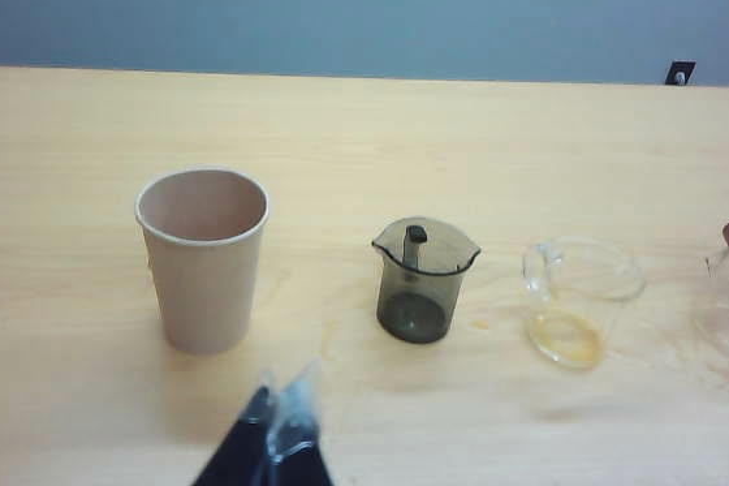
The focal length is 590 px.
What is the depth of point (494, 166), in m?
0.59
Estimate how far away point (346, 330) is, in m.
0.38
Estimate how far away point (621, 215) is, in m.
0.53
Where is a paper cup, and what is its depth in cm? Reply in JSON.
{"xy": [203, 258], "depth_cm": 30.6}
